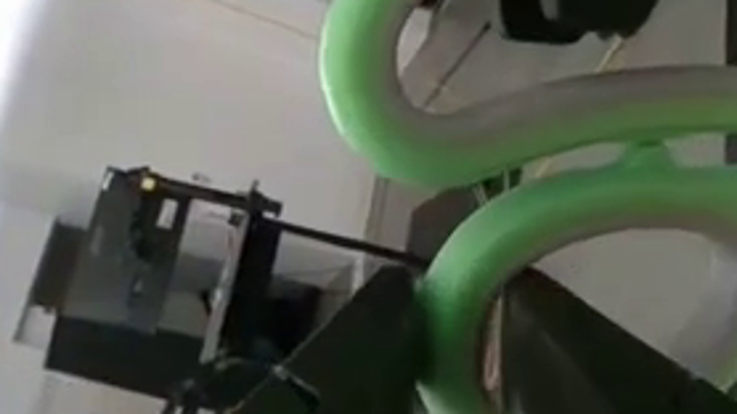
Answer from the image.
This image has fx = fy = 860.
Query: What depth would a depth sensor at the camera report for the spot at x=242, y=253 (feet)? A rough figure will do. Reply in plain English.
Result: It's roughly 10 ft from the lens.
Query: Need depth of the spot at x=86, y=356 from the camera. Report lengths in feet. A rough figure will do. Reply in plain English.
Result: Maybe 11 ft.
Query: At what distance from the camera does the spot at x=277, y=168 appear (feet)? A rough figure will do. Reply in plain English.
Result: About 15 ft.
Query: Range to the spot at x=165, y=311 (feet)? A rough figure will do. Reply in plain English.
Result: I'd say 10 ft.
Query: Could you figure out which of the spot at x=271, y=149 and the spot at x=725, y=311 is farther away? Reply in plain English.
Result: I'd go with the spot at x=271, y=149.
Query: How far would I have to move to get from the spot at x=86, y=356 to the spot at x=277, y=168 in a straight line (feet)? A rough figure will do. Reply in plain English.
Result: I'd say 5 ft.
